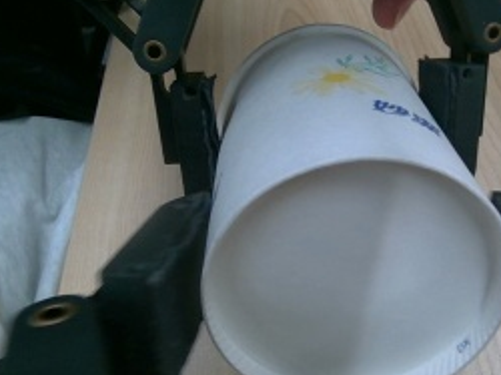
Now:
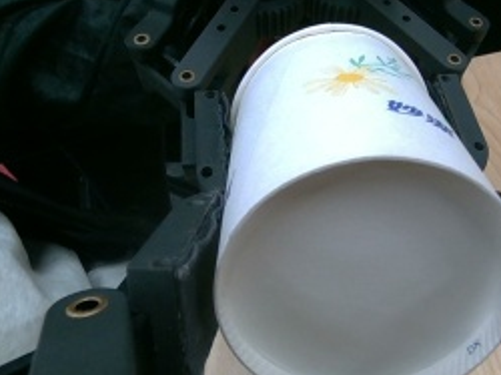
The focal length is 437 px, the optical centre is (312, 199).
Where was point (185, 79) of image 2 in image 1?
moved
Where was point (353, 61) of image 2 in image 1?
moved
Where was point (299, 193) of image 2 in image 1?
moved
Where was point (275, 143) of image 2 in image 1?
moved
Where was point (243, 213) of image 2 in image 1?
moved
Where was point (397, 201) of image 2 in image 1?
moved
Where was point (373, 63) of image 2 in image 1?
moved
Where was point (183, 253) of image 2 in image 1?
on the gripper
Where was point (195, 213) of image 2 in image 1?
on the gripper
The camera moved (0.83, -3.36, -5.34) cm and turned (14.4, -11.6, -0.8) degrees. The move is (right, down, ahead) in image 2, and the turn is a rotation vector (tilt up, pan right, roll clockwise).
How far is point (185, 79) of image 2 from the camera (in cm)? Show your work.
Same point in image 1: it moved, so can't triangulate
Estimated depth ≈ 14.2 cm
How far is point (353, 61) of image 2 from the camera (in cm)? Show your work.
Same point in image 1: it moved, so can't triangulate
Estimated depth ≈ 9.4 cm
